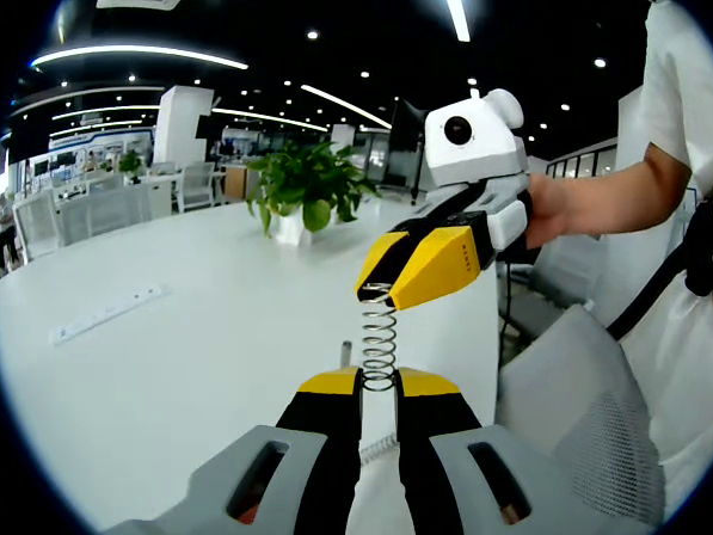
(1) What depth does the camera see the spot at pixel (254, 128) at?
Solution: about 539.9 cm
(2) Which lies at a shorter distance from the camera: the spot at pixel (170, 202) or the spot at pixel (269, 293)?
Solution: the spot at pixel (269, 293)
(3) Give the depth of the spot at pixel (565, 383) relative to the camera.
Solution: about 19.3 cm
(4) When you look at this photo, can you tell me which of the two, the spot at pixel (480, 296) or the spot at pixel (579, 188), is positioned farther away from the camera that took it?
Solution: the spot at pixel (480, 296)
